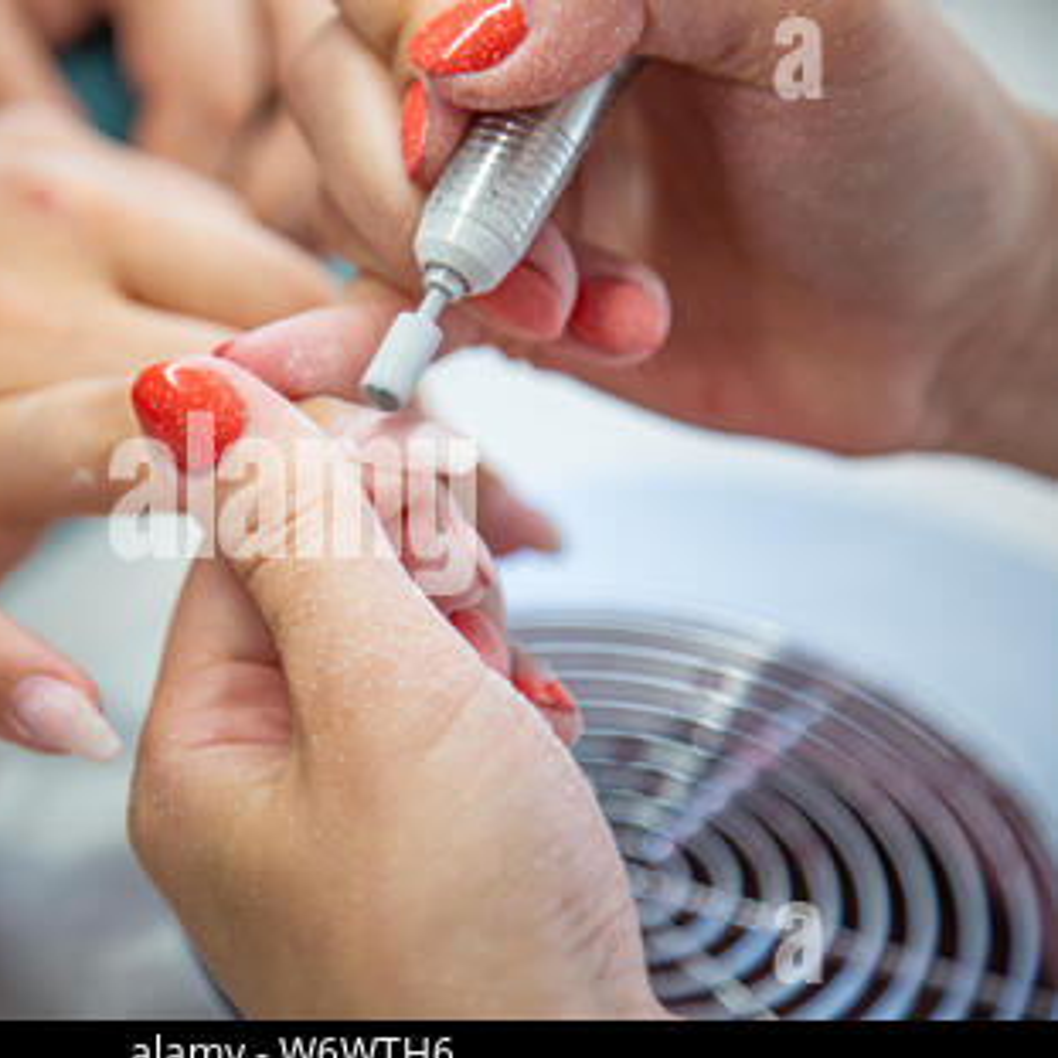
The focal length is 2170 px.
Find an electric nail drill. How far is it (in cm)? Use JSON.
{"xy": [488, 219], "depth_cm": 34.3}
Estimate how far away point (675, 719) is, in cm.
41.1
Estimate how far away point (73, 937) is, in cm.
39.3
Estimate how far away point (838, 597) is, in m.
0.467
